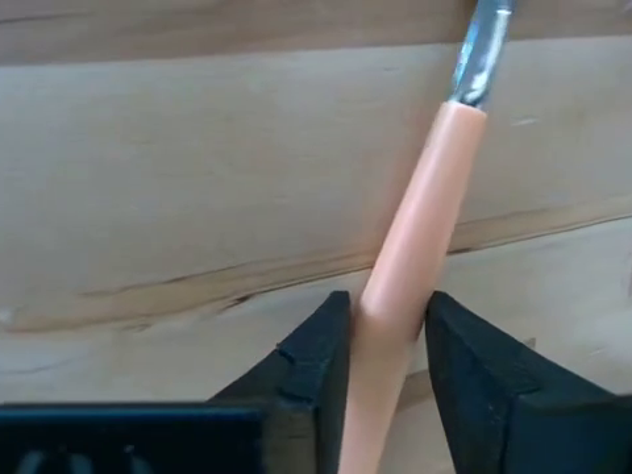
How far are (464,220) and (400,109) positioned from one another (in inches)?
1.39

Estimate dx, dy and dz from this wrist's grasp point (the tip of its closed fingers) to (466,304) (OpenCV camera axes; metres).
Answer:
(0.026, 0.001, 0.014)

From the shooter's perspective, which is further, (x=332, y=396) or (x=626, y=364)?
(x=626, y=364)

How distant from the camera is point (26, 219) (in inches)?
3.27

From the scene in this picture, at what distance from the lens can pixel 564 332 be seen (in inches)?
5.49

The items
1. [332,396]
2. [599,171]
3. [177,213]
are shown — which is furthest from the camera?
[599,171]

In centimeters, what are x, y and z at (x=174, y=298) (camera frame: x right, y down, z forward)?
(-3.1, 1.4, 9.6)

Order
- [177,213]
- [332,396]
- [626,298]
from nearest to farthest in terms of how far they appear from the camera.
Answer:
[332,396]
[177,213]
[626,298]

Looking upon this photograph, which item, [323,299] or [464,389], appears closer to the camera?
[464,389]

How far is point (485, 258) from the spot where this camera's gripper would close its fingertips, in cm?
3.4

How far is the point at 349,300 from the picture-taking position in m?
0.102

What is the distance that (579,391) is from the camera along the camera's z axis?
58 mm

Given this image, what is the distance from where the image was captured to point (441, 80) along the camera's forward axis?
96 mm

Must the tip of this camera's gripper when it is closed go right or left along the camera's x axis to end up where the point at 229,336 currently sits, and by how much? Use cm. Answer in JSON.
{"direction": "left", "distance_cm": 3.9}

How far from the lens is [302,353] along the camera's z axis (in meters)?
0.072

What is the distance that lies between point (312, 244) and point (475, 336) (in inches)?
1.66

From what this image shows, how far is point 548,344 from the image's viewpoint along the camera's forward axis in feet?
0.456

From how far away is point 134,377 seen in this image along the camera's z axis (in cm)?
10.0

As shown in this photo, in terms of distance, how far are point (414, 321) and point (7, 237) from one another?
8.4 centimetres

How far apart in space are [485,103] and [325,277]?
0.056 m

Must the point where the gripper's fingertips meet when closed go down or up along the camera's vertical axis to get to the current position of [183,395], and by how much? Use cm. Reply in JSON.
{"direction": "down", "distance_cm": 2.0}

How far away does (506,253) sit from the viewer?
12.0 cm

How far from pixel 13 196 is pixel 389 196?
7.6cm

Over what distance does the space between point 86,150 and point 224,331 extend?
0.159ft

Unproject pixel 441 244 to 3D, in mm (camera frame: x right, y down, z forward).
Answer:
(29, 2, 96)

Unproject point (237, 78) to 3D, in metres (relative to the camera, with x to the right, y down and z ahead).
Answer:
(-0.015, -0.031, 0.085)

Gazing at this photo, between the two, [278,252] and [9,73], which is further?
[278,252]
